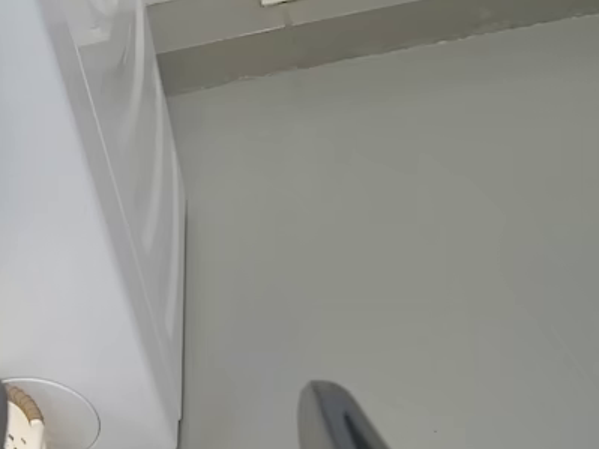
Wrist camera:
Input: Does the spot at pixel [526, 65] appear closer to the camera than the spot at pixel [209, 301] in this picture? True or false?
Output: false
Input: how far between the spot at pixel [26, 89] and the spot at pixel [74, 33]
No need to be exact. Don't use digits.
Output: six centimetres
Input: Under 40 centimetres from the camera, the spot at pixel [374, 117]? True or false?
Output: false
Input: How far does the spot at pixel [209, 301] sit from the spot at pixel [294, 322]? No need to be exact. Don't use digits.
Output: nine centimetres
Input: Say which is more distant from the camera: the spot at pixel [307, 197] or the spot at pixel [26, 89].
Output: the spot at pixel [307, 197]
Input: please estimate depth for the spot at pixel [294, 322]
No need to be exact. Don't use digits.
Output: sixty-nine centimetres
